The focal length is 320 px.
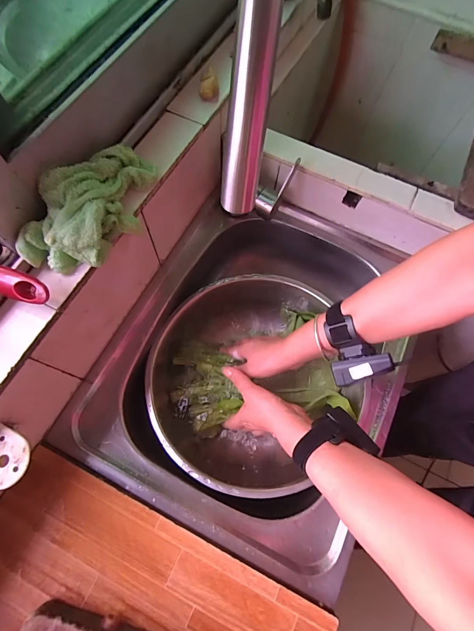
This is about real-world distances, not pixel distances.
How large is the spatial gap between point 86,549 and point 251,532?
0.629 ft

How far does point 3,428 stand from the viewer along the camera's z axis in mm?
312

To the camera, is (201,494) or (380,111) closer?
(201,494)

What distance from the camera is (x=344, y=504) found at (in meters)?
0.285

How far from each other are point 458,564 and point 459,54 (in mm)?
907

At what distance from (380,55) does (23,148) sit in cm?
87.3

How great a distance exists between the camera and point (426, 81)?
0.791m

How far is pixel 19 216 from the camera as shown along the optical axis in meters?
0.309

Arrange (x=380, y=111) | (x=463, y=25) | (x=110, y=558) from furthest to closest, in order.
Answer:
(x=380, y=111) > (x=463, y=25) > (x=110, y=558)

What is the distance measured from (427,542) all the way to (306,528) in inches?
7.97

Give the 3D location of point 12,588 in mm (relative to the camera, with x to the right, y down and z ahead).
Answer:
(-248, 302, 354)

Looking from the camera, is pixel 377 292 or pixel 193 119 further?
pixel 193 119

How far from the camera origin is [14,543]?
0.366 m

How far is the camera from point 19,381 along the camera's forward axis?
318 mm

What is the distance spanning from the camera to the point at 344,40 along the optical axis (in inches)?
30.99

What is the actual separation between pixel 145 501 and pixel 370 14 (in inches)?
40.56

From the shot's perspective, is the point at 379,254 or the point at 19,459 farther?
the point at 379,254

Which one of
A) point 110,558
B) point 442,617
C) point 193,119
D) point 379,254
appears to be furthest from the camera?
point 379,254

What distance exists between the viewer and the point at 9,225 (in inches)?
11.98

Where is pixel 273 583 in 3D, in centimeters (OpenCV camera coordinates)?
(4.2, 30.5, 36.5)

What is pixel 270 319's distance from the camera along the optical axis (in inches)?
23.32

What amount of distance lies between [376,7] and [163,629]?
1.131 meters

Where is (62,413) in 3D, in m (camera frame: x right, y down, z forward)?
(-0.231, 0.131, 0.426)
